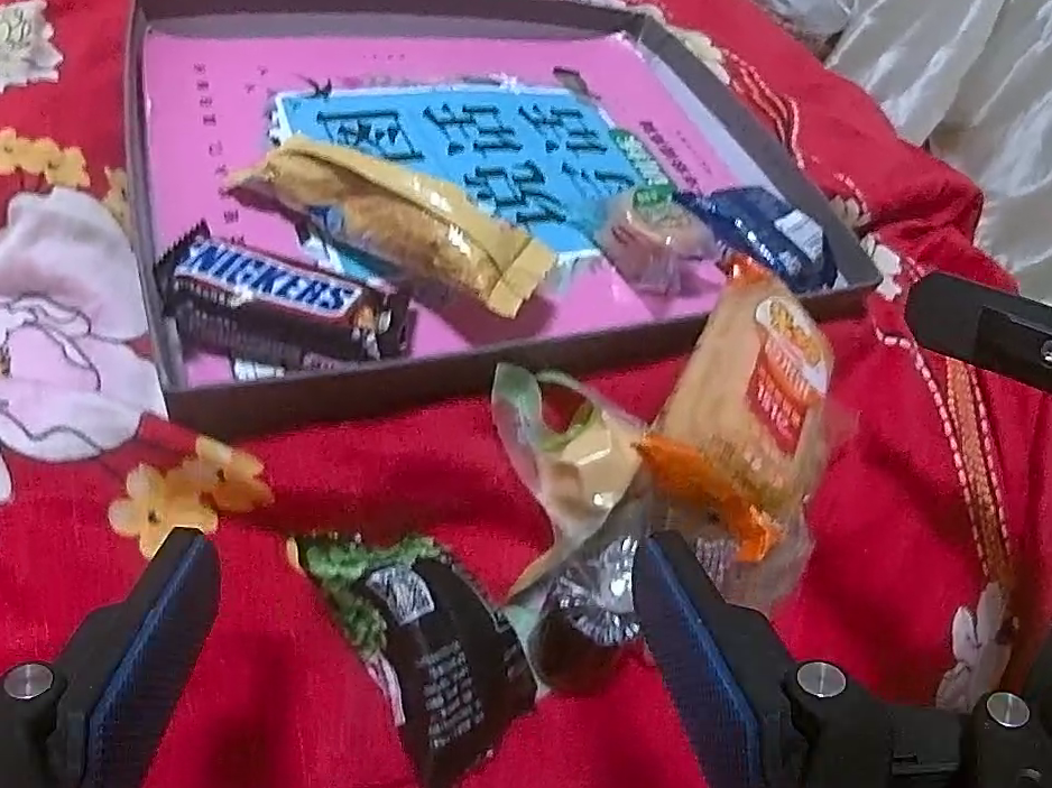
Query: Would cropping away the right half of the photo leave the part of the shallow grey box at (256, 406) in it?
Result: Yes.
Query: If a hand at the photo's centre reaches for the shallow grey box at (256, 406), does it go left or right?
Result: Left.
